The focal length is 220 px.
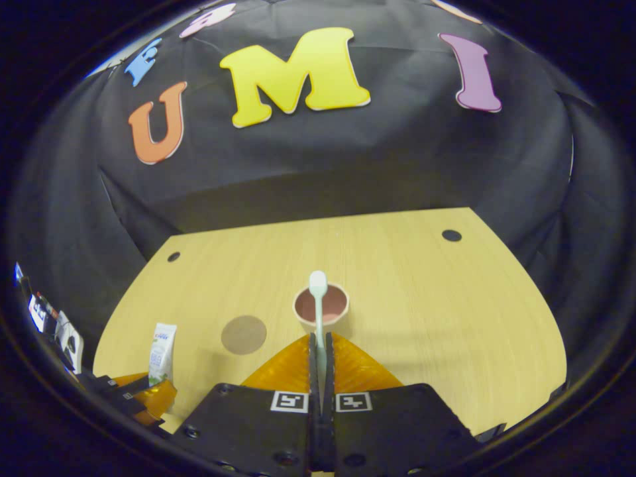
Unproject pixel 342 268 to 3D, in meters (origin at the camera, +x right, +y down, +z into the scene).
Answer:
(0.052, 0.069, 0.442)

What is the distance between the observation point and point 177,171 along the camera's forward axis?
53.6 centimetres

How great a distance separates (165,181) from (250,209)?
1.071 ft

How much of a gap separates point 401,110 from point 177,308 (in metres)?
0.73

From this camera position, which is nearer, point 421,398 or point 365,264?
point 421,398

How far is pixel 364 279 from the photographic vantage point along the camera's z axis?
0.41 m

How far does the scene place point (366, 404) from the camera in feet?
0.19

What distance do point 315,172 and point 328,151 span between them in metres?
0.07

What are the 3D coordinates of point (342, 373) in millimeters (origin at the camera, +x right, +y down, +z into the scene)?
(12, 75, 87)

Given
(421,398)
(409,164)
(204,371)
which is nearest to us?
(421,398)

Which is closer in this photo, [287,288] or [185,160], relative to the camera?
[287,288]

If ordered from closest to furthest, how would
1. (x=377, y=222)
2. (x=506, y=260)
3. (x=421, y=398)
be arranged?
(x=421, y=398) < (x=506, y=260) < (x=377, y=222)

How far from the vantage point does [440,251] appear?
0.43 m

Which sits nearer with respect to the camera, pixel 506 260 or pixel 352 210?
pixel 506 260

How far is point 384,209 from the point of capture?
22.96 inches

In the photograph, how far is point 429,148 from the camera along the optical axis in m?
0.45

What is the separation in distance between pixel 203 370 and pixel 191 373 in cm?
2.7

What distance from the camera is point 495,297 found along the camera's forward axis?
294mm

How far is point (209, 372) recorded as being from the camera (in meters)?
0.26

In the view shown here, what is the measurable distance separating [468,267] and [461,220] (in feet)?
0.69

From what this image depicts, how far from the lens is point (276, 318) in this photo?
355 mm

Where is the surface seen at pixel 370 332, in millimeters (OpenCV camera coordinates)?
(81, 164, 302)

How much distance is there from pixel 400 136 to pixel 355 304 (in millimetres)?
439
